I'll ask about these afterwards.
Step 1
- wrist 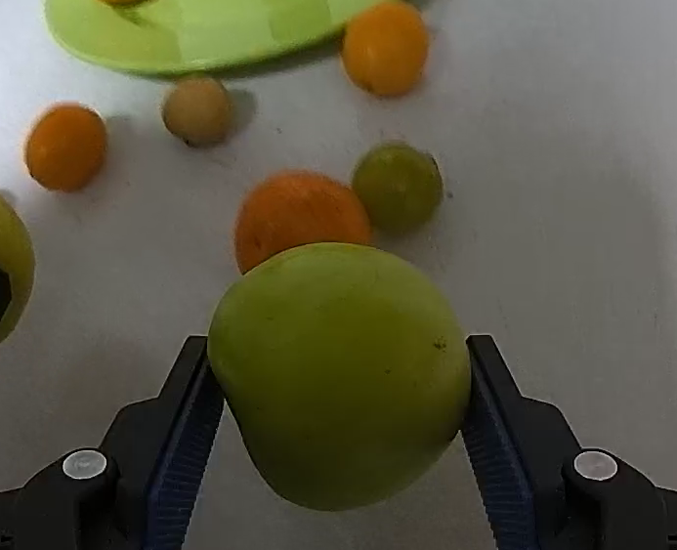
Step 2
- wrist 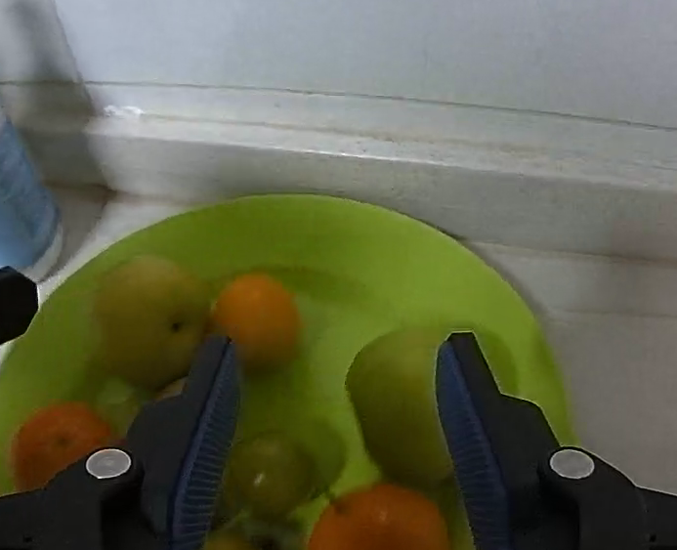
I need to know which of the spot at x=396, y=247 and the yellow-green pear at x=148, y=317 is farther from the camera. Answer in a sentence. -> It's the spot at x=396, y=247.
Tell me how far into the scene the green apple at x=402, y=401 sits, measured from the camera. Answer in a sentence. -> I'd estimate 17.3cm.
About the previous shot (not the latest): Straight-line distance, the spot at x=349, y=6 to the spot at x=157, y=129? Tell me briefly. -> Straight line: 9.5cm.
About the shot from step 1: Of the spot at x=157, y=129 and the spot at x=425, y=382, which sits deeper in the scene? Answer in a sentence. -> The more distant is the spot at x=157, y=129.
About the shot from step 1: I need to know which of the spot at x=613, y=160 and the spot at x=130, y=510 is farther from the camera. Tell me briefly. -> Farther: the spot at x=613, y=160
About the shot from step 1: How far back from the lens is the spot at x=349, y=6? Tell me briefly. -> Approximately 22.9cm.
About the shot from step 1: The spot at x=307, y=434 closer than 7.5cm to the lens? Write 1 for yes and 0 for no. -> 0
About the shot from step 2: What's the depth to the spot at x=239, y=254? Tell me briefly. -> Around 25.8cm.
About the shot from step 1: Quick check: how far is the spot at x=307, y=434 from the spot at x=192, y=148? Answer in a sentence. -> The distance is about 16.3cm.
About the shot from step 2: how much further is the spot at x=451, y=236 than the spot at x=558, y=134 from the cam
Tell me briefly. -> Looks like 4.2cm.
